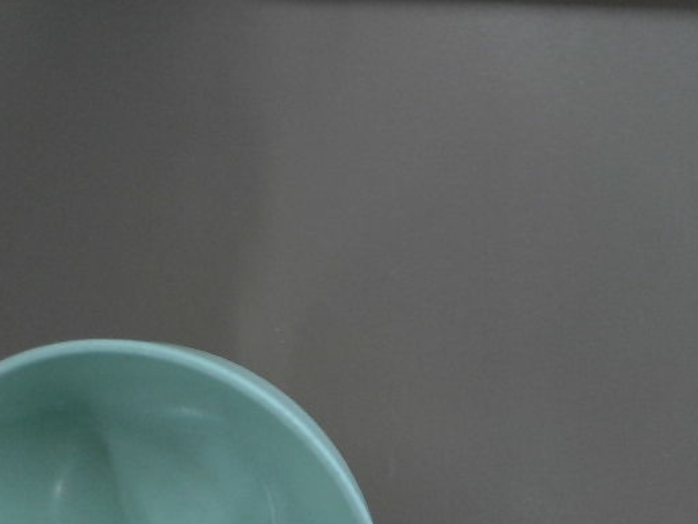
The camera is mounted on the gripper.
Input: i need the depth for point x=333, y=56
(in centimeters)
Output: 28.6 centimetres.
Input: How far apart, point to point, are point x=87, y=25 and point x=322, y=364, in centimeters?
Output: 18.7 centimetres.
Input: What depth would a depth sensor at the camera report for point x=322, y=364, in centimeters?
Output: 28.2 centimetres.
Input: Can you tell how far point x=379, y=469 is from the camera, in centimeters?
Output: 28.2 centimetres.
Input: What's the distance to point x=87, y=25 from the camera position, in centimeters?
Output: 28.0 centimetres.
Input: Let me know the depth of point x=674, y=77. (in centimeters)
Output: 29.6 centimetres.
Input: Calculate the distance from point x=556, y=52 to point x=674, y=77. (in centimeters)
Output: 5.7 centimetres.
